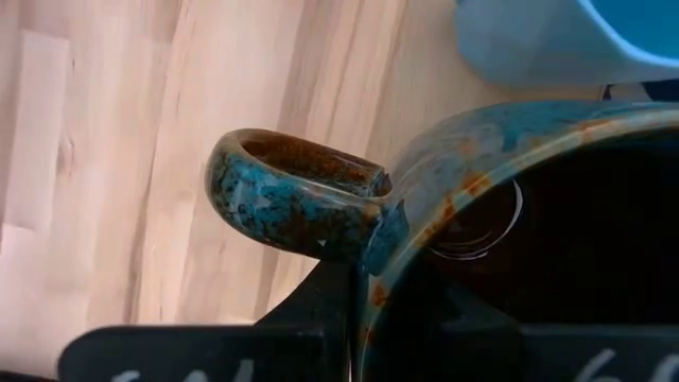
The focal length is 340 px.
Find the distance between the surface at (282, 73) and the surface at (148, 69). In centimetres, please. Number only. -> 12.7
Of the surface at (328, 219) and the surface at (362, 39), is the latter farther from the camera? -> Yes.
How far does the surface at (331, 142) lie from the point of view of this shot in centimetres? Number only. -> 33.7
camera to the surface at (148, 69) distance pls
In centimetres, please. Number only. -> 32.2
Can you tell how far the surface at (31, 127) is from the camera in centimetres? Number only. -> 32.9
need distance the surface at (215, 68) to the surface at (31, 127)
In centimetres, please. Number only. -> 18.9
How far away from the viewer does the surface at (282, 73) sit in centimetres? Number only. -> 32.5
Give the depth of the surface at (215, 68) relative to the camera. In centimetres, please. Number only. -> 32.4
